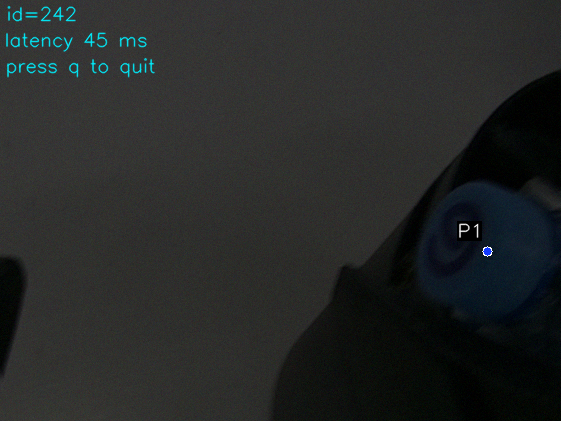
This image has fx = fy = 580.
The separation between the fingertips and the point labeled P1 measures 0.07 m.
